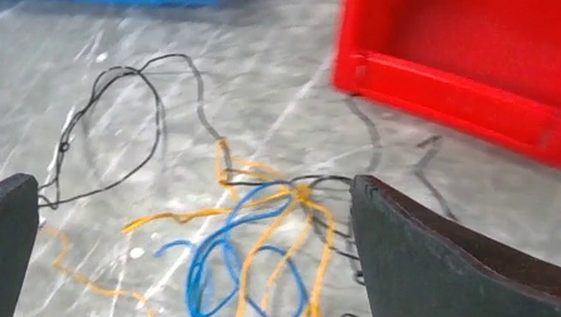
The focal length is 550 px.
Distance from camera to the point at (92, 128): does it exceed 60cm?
no
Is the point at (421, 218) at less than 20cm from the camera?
yes
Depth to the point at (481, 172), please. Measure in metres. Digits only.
0.302
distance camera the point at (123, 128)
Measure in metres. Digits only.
0.359
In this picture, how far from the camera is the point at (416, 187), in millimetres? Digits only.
308
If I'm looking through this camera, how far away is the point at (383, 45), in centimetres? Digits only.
32.0
